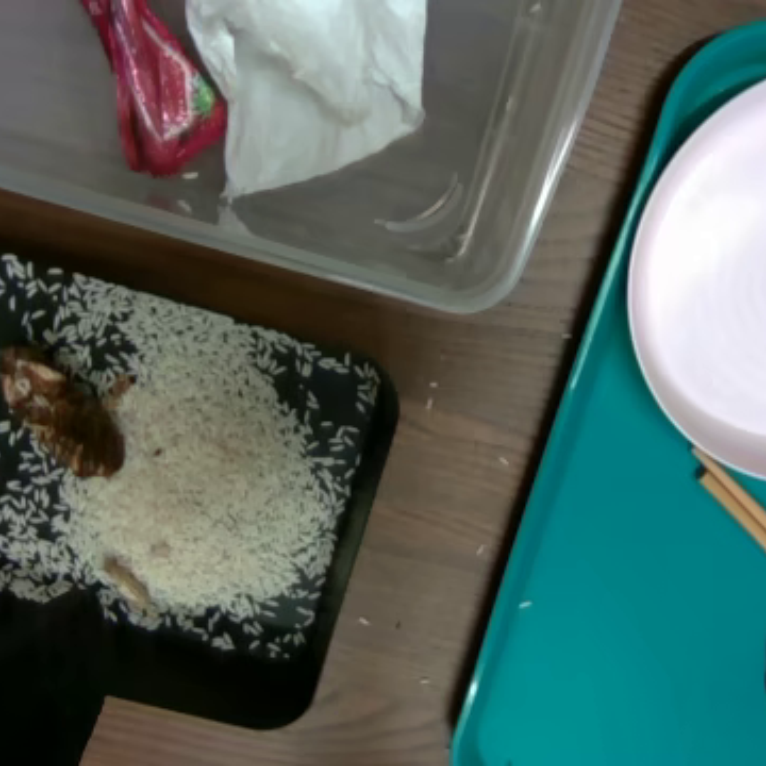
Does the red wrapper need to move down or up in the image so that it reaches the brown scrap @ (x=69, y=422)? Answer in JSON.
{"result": "down"}

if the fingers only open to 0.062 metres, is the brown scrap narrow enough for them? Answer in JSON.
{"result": true}

